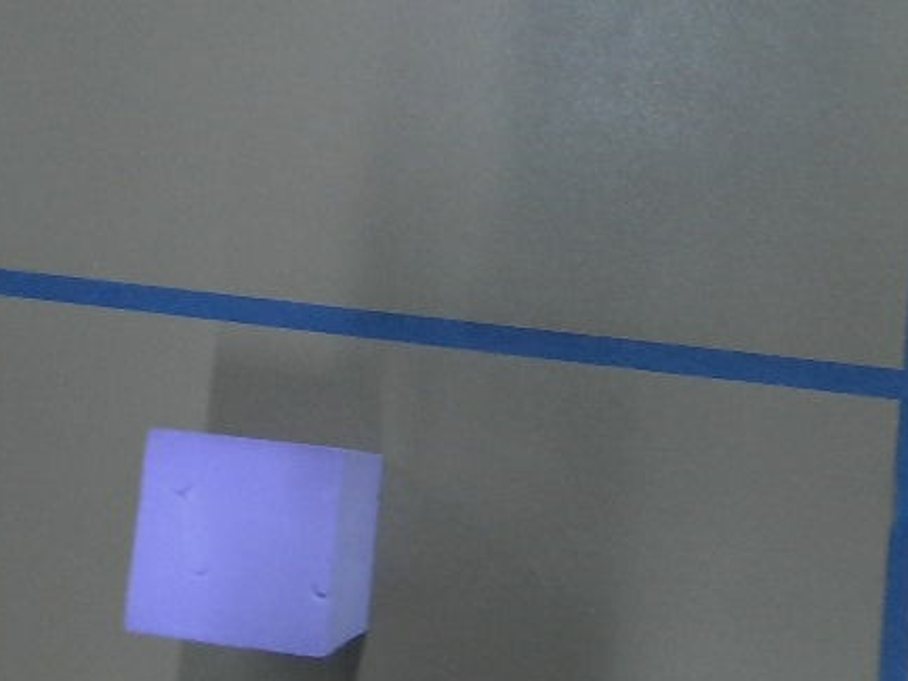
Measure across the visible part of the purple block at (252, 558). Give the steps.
Actual span ≈ 6.0 cm
Opposite edges: (243, 647), (266, 441)
Span in the image = √((266 − 243)² + (647 − 441)²) = 207 px
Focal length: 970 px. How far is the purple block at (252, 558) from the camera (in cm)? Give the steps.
Depth = focal length × actual span ÷ span in the image = 970 × 6.0 ÷ 207 = 28.1 cm
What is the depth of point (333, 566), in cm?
28.4
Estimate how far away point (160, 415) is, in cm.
35.5
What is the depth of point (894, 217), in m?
0.329
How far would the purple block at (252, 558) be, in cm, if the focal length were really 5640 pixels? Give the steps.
Depth = focal length × actual span ÷ span in the image = 5640 × 6.0 ÷ 207 = 163.5 cm
